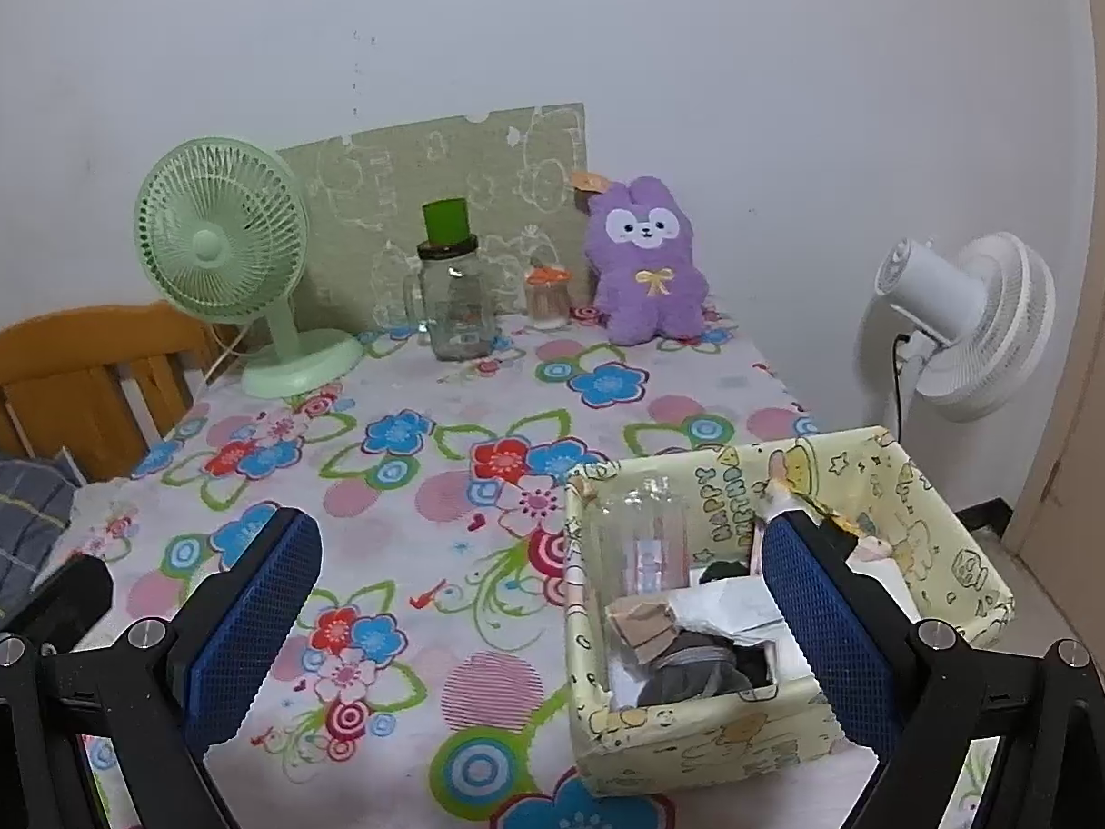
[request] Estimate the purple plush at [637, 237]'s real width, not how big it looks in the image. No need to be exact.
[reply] For the purple plush at [637, 237], the width is 5 in.
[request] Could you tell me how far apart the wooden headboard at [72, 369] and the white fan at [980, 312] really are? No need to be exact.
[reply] The actual distance between the wooden headboard at [72, 369] and the white fan at [980, 312] is close to 58 in.
